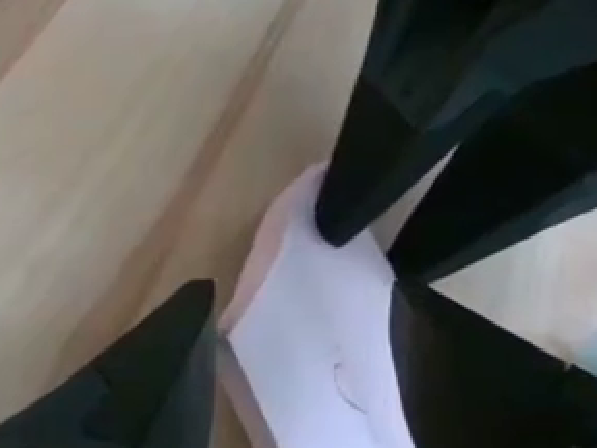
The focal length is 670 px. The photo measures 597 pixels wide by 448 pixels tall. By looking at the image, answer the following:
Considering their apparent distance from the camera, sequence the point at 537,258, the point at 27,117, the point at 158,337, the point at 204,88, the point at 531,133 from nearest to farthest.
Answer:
the point at 158,337, the point at 27,117, the point at 204,88, the point at 531,133, the point at 537,258

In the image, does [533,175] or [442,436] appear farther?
[533,175]

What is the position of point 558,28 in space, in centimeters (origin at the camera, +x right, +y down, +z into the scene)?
(5.1, -3.9, 13.5)

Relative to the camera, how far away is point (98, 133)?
0.407 feet

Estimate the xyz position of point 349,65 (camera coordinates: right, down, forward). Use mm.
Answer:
(13, -43, 182)

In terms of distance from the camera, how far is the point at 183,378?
75mm

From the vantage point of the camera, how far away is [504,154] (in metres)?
0.171

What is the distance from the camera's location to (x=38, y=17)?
11.9cm

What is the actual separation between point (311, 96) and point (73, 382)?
11.4 centimetres

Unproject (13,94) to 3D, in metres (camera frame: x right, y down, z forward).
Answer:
(-0.050, -0.023, 0.113)

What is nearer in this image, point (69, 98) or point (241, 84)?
point (69, 98)

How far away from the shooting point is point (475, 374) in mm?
79

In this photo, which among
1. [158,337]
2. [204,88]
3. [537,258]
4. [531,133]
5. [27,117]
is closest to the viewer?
[158,337]

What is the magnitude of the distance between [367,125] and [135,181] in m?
0.053

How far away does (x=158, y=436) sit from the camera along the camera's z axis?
65 millimetres

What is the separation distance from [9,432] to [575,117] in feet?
0.487

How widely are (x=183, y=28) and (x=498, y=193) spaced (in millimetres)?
84

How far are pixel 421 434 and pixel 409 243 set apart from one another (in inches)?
3.24

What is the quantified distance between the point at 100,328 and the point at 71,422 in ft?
0.195

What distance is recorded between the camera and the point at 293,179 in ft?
0.522

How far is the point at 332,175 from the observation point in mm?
152

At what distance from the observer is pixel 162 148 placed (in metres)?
0.134

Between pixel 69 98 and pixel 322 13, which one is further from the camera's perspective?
pixel 322 13
